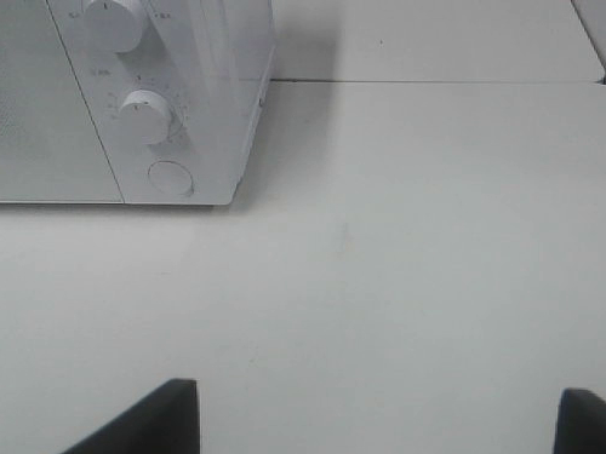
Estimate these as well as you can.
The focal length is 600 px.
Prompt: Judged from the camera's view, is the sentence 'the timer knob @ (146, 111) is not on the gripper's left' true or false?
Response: False

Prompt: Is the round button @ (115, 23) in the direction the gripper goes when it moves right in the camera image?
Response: No

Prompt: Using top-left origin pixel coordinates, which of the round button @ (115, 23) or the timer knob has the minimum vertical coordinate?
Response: The round button

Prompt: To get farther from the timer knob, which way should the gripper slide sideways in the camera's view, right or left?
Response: Right

